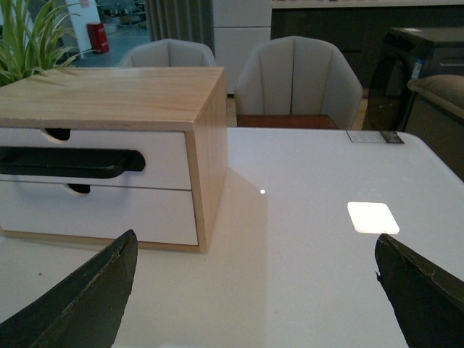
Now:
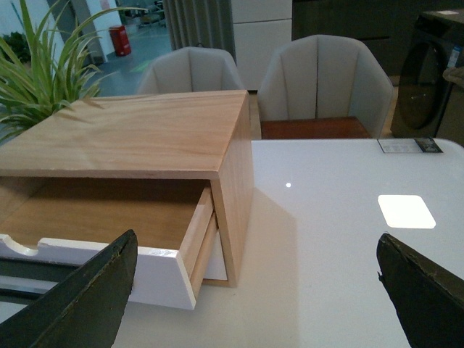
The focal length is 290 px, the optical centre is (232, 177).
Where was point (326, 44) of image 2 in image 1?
[302, 45]
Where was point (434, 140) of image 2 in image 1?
[397, 133]
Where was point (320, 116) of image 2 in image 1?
[294, 112]
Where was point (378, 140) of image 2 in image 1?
[347, 131]
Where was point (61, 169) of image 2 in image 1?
[31, 118]
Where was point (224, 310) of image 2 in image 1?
[194, 273]
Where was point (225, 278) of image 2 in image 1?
[195, 242]
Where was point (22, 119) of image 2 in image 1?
out of view
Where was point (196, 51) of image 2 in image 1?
[176, 43]
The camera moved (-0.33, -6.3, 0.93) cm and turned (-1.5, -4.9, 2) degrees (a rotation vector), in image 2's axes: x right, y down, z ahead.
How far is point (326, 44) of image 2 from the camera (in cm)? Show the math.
Same point in image 1: (302, 45)
Lens distortion: small
Corrected for the turn = (302, 45) rotated by (1.5, 4.9, -2) degrees = (325, 29)
Disparity in y = 29 - 44 = -15 px
Pixels from centre = 29 - 177 = -148 px
Depth = (focal length * move down - pixels from centre * move ahead) / disparity = (290 * (-6.3) - (-148) * 0.93) / (-15) = (-1827 - (-137.64)) / (-15) = -1689.36 / (-15) = 112.6 cm
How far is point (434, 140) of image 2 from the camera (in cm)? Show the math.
Same point in image 1: (397, 133)
Lens distortion: small
Corrected for the turn = (397, 133) rotated by (1.5, 4.9, -2) degrees = (431, 116)
Disparity in y = 116 - 140 = -24 px
Pixels from centre = 116 - 177 = -61 px
Depth = (focal length * move down - pixels from centre * move ahead) / disparity = (290 * (-6.3) - (-61) * 0.93) / (-24) = (-1827 - (-56.73)) / (-24) = -1770.27 / (-24) = 73.8 cm
